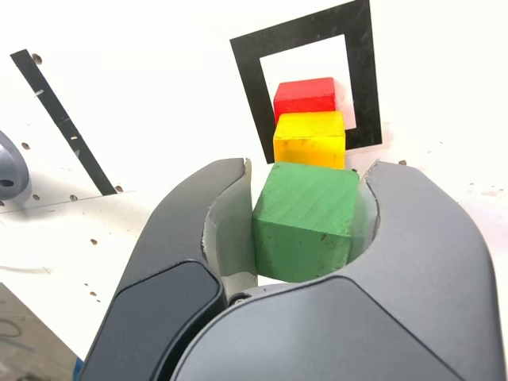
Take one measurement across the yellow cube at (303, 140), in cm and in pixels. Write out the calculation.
Actual span ~ 3.9 cm
Edges: (274, 140), (344, 140)
Span in pixels = 344 - 274 = 70 px
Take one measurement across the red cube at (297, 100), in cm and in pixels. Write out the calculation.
Actual span ~ 3.9 cm
Edges: (274, 104), (335, 95)
Span in pixels = sqrt((335 - 274)**2 + (104 - 95)**2) = 62 px
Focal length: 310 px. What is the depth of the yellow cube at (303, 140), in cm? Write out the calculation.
Distance = focal length * actual span / span in pixels = 310 * 3.9 / 70 = 17.3 cm
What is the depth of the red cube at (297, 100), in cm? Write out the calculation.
Distance = focal length * actual span / span in pixels = 310 * 3.9 / 62 = 19.5 cm
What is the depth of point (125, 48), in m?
0.243
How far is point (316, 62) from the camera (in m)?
0.224
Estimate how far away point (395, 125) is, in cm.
23.9
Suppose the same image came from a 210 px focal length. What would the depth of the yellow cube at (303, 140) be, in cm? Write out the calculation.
Distance = focal length * actual span / span in pixels = 210 * 3.9 / 70 = 11.7 cm
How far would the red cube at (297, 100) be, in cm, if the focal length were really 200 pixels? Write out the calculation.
Distance = focal length * actual span / span in pixels = 200 * 3.9 / 62 = 12.6 cm
